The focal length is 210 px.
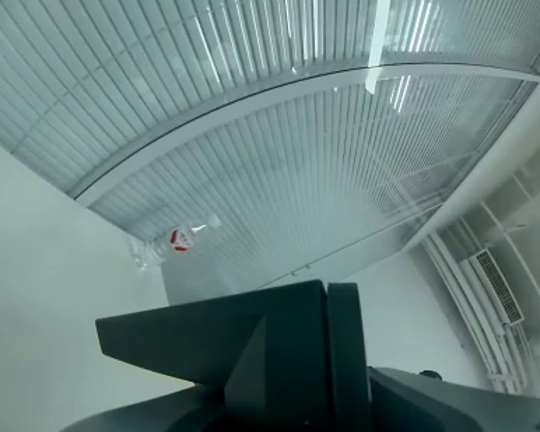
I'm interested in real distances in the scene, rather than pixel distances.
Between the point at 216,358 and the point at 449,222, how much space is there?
2.945m

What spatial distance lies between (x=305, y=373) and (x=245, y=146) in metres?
0.502

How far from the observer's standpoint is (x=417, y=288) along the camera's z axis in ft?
6.969

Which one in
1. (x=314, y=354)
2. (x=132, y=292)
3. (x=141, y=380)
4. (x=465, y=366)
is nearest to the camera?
(x=314, y=354)

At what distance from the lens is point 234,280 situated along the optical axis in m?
1.109

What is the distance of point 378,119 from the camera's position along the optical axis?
1.841ft

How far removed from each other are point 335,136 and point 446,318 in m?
2.856

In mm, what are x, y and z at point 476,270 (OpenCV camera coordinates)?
(2230, 477, 1577)

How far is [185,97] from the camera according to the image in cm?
36.4

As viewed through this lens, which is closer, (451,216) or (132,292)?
(132,292)

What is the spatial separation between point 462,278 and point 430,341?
35.27 inches

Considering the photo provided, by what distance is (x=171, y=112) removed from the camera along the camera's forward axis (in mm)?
375

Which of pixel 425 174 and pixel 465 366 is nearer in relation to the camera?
pixel 425 174

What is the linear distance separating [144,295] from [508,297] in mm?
2823

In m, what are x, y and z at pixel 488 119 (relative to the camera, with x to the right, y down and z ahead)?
(0.970, -0.537, 0.669)

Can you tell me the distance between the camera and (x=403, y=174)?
85.7 cm

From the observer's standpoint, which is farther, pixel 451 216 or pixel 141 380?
pixel 451 216

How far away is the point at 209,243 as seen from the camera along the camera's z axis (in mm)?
762

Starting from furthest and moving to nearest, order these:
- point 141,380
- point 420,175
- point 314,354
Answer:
1. point 420,175
2. point 141,380
3. point 314,354

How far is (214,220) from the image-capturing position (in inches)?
19.33

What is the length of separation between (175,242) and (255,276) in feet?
2.527

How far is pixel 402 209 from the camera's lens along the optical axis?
1.199m

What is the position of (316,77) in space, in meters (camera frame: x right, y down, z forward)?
(0.079, -0.273, 0.388)
